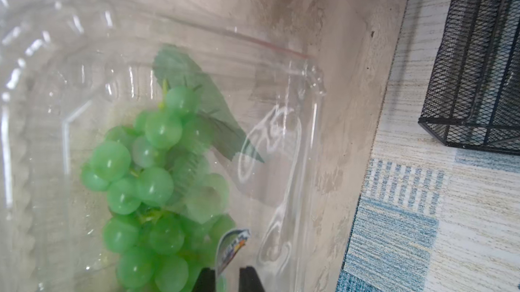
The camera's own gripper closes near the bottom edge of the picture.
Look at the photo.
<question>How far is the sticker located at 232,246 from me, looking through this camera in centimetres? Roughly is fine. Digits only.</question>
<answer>11</answer>
